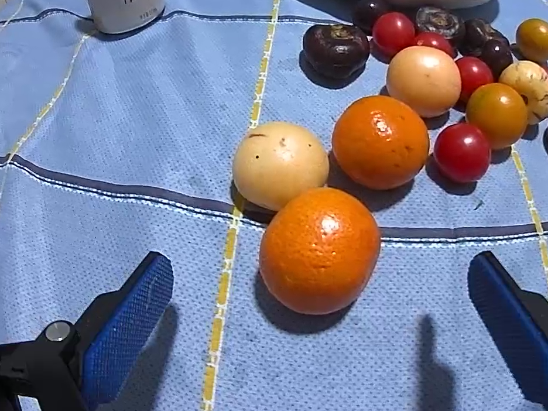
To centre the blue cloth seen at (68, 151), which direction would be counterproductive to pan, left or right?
right

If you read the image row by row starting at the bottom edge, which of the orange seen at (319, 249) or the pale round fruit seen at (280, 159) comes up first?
the orange

